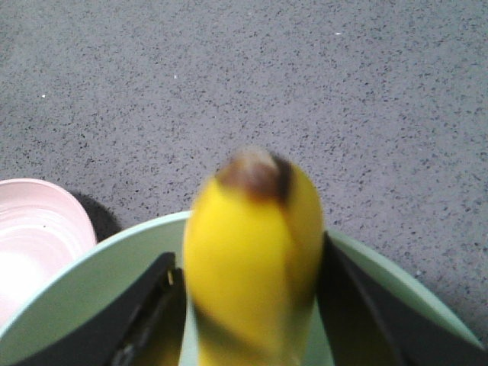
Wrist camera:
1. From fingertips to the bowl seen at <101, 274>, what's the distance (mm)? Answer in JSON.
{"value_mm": 79}
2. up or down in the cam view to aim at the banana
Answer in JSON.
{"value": "up"}
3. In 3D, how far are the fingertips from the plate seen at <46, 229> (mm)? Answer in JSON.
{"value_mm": 223}
